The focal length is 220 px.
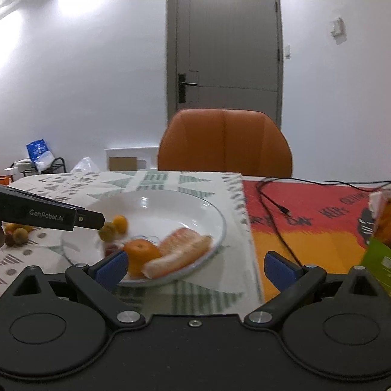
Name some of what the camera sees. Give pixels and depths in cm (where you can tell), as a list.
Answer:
- orange chair (225, 141): 81.6 cm
- black cable (284, 210)
- white plate (177, 207): 34.3 cm
- small red fruit (112, 248)

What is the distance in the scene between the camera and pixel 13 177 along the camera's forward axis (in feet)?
5.660

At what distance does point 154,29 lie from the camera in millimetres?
1387

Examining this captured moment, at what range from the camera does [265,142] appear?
2.552ft

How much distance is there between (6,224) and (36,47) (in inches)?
86.04

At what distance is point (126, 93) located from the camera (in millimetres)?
1606

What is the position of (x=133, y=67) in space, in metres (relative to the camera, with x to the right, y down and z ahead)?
(-0.488, -1.012, 1.516)

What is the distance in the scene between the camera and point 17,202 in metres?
0.118

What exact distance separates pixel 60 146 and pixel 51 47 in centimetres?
99.3

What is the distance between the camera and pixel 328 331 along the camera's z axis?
44mm

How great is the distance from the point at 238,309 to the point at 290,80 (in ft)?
5.307

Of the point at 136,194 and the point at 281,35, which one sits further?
the point at 281,35

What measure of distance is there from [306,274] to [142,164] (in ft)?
5.940

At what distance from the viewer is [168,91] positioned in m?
1.592

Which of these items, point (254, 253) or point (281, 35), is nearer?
point (254, 253)

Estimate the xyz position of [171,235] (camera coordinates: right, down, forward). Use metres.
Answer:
(-0.030, 0.049, 0.271)

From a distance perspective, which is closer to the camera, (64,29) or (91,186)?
(91,186)

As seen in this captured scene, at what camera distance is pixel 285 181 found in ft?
1.763
